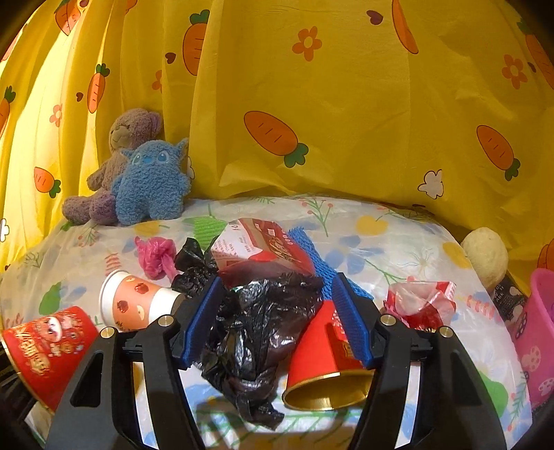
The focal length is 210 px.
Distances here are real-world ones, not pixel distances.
distance from the point at <396, 156> to the point at <397, 124>: 6 cm.
the point at <176, 155> z distance from camera: 44 cm.
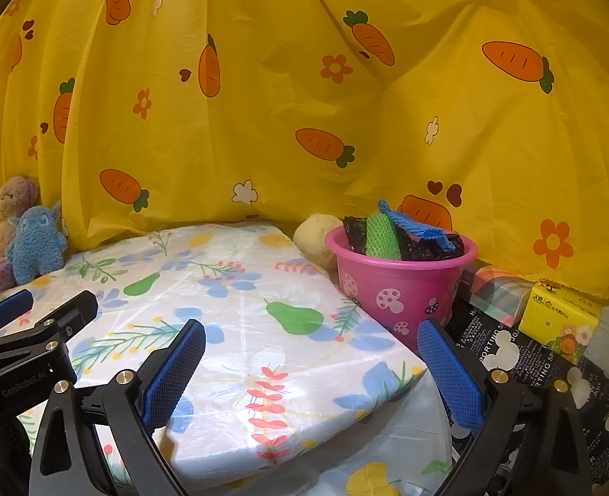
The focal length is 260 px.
distance from the point at <512, 244> to the point at <448, 451>: 38 cm.
the point at <102, 266> z distance from camera: 46 cm.
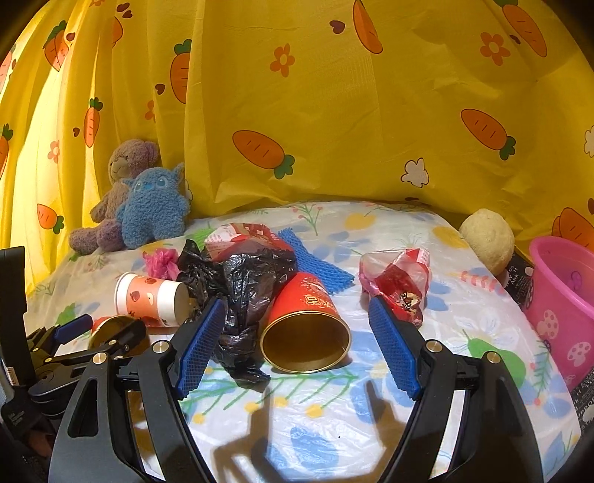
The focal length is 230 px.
distance from the point at <471, 342> to the point at <460, 125>: 47 cm.
the point at <210, 254> z distance from camera: 26 cm.
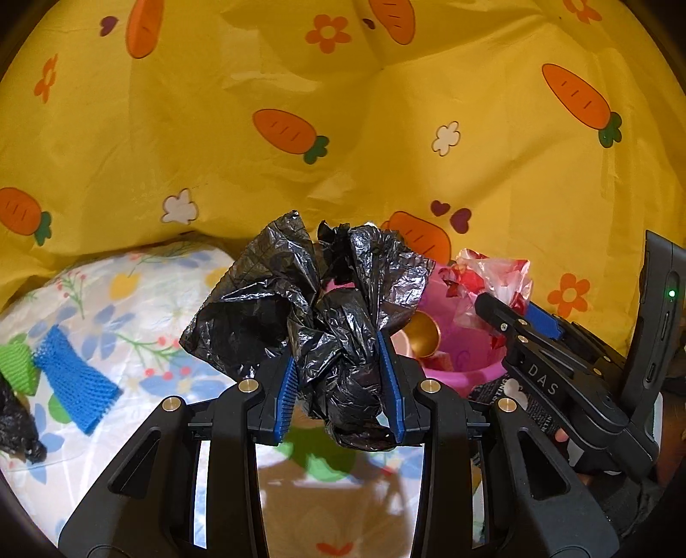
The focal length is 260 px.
distance from the point at <200, 113> to the point at <260, 132>: 13 cm.
the point at <319, 195> z distance from camera: 57 cm.
